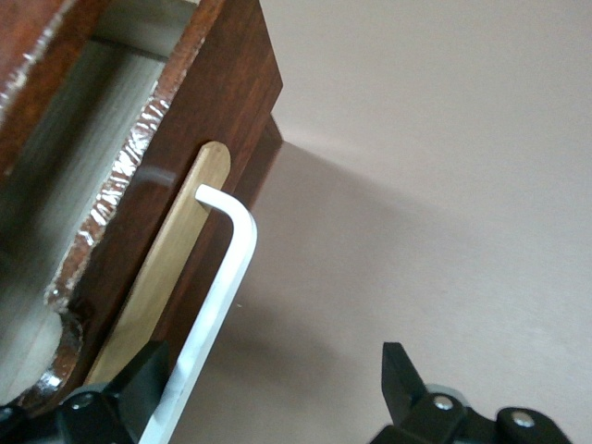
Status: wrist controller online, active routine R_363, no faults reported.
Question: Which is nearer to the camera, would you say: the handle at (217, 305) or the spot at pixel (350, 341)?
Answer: the handle at (217, 305)

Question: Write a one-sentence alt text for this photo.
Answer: A tilted view from a gripper camera shows dark brown wooden furniture with an open compartment and a pale bar on its front, next to a plain wall or floor.

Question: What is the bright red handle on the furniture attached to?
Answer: The handle is white, not red; it's by a light tan strip.

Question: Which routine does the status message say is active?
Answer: The active routine is R_363.

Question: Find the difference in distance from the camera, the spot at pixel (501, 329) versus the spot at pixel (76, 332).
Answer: 131 mm

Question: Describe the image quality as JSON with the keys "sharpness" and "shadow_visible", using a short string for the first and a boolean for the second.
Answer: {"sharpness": "slightly soft", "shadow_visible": true}

